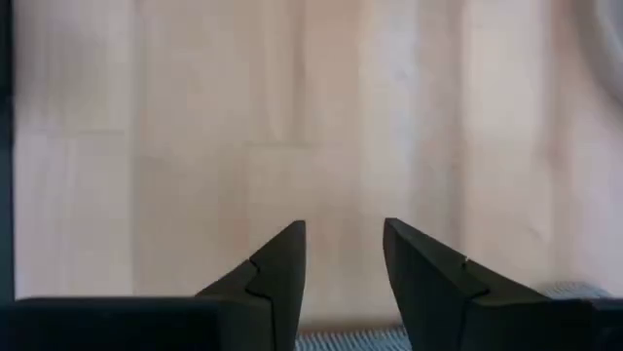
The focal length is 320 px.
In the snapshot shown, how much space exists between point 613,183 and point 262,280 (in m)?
0.157

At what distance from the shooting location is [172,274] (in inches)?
4.62

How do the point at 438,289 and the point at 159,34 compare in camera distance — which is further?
the point at 159,34

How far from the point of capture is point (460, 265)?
0.230 ft

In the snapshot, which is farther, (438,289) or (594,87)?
(594,87)

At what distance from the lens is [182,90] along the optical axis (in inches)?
4.55

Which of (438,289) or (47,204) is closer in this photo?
(438,289)

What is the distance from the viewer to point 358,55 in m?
0.122

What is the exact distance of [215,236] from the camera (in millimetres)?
118

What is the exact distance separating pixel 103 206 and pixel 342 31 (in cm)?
11.1

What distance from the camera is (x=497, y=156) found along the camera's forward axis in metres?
0.129

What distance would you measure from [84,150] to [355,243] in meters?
0.106

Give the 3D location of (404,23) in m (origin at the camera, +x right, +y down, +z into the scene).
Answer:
(0.036, -0.061, 0.123)

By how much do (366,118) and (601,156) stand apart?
0.104 meters

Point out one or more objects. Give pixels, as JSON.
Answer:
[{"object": "cable", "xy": [345, 341]}]

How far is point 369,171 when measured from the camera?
12.4cm

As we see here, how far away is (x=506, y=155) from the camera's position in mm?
129

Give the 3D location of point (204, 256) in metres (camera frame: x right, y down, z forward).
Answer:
(-0.041, 0.030, 0.118)
